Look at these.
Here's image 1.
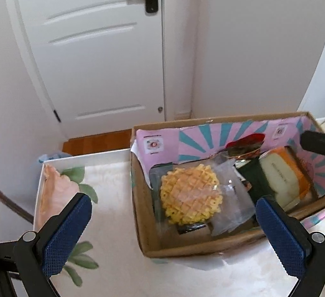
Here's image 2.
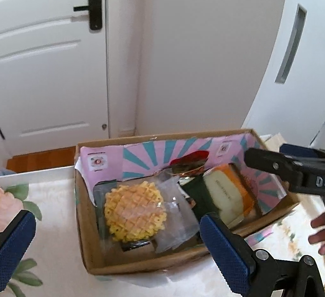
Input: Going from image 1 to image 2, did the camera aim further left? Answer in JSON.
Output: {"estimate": "no"}
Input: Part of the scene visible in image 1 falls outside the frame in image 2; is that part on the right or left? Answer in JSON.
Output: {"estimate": "left"}
